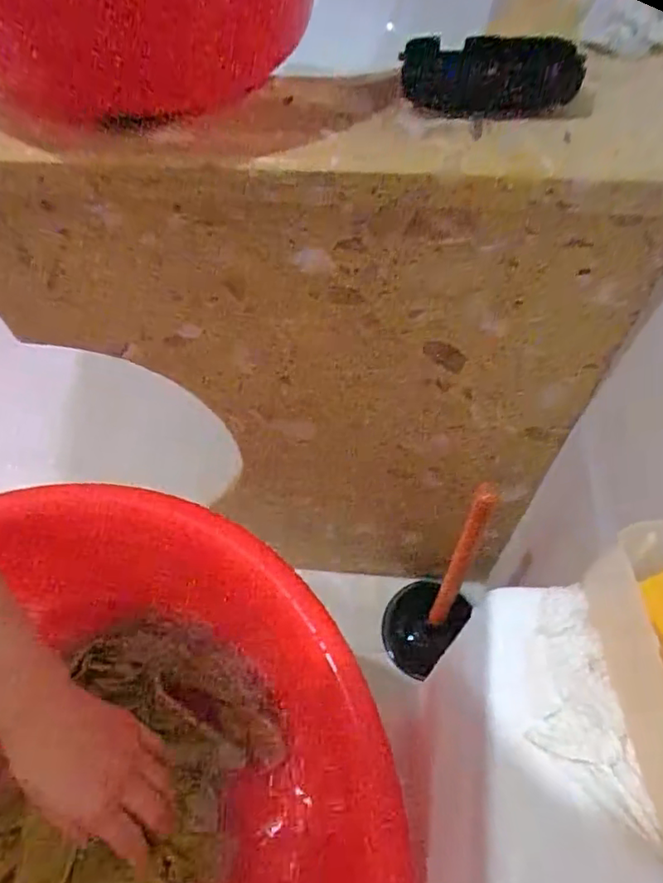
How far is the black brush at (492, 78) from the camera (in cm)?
36.7
